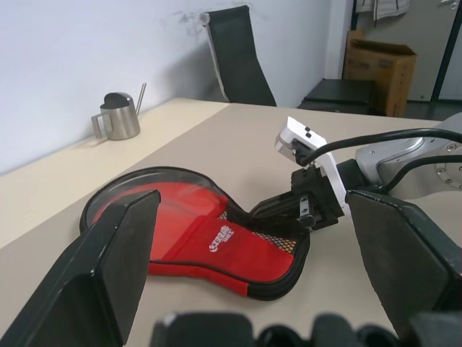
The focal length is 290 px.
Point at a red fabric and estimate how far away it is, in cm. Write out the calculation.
Position in the image: (234, 251)
Edges: (181, 237), (292, 262)
Span in the image = √((292 - 181)² + (262 - 237)²) = 114 px
Physical span ≈ 13.1 cm
Distance from the camera = focal length × physical span / span in the image = 290 × 13.1 / 114 = 33.3 cm
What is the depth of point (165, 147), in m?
0.608
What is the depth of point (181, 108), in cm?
86.2
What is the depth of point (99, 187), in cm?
47.2
